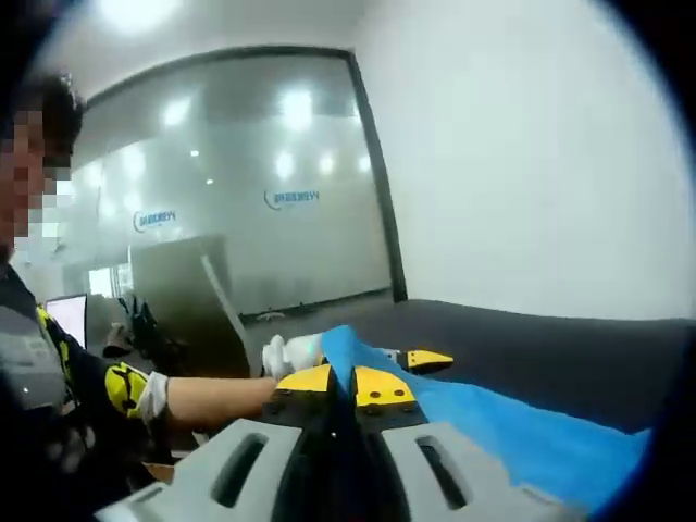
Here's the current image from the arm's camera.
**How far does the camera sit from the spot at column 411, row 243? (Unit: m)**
0.991 meters

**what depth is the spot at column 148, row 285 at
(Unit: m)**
0.739 meters

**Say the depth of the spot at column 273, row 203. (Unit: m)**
0.941 meters

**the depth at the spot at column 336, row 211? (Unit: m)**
1.037 meters

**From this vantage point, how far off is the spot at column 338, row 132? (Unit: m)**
1.052 meters

